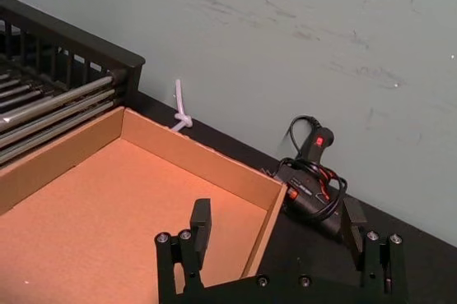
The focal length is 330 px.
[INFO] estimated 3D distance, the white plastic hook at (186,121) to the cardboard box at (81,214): 18 cm.
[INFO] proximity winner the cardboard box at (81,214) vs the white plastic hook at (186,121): The cardboard box.
